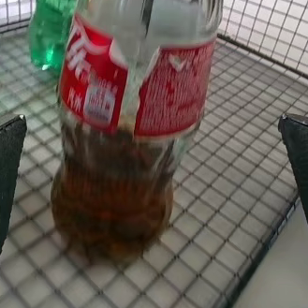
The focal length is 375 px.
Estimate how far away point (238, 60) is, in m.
0.35
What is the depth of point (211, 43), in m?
0.12
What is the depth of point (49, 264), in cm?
16.0
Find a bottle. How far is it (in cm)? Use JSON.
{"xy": [136, 73], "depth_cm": 11.5}
